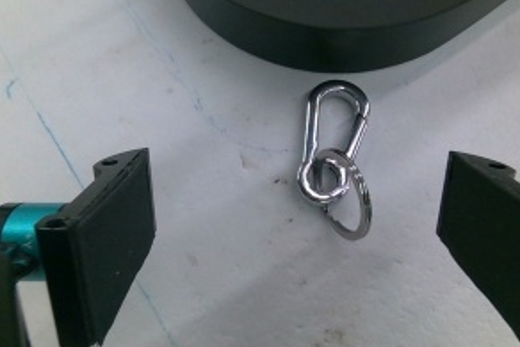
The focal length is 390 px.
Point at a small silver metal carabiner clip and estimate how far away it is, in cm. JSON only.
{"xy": [332, 157], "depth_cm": 13.9}
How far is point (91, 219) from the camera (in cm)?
7.0
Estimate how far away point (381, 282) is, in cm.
13.0
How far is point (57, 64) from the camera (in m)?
0.159
